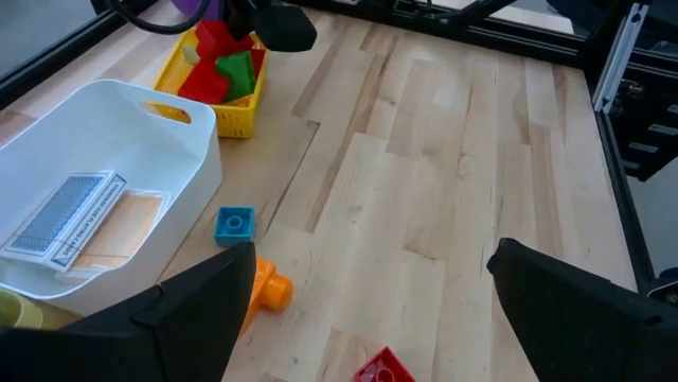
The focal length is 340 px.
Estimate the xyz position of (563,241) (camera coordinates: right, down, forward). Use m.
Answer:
(0.232, 0.050, 0.357)

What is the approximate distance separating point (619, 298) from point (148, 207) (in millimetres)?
339

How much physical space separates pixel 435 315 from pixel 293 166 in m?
0.213

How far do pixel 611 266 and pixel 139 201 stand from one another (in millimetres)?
467

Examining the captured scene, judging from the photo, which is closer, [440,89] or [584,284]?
[584,284]

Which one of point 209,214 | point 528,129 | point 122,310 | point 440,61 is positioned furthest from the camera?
point 440,61

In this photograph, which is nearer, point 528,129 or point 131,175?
point 131,175

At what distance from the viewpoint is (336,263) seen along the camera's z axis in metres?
0.322

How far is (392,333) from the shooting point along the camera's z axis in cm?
28.8

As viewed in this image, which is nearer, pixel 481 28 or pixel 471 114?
pixel 471 114

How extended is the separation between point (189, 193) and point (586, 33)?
2.315 ft

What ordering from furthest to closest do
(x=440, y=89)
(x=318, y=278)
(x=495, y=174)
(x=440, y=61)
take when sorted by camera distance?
(x=440, y=61), (x=440, y=89), (x=495, y=174), (x=318, y=278)

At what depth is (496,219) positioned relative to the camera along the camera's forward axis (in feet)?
1.204

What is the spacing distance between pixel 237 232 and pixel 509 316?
26.0 cm

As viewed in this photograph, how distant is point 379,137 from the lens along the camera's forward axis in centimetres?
42.7

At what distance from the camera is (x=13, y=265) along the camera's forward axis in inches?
11.21

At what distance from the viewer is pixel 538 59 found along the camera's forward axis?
1.869ft

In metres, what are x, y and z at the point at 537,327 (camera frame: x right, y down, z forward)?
(0.048, 0.033, 0.083)

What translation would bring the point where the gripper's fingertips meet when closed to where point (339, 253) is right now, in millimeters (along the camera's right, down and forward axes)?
(-13, 37, 219)

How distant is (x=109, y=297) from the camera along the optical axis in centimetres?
24.3

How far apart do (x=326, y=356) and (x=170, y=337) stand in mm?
234

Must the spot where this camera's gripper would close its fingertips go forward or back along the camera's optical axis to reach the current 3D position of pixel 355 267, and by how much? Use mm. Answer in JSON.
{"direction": "forward", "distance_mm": 211}

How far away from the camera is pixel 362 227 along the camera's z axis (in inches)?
13.67

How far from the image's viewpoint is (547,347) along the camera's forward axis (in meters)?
0.080

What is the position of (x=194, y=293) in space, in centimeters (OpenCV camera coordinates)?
(-3.1, 2.1, 7.2)

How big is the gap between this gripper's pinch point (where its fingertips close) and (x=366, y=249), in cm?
22.6

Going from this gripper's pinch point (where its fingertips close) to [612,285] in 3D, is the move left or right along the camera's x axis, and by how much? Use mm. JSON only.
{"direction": "right", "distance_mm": 48}
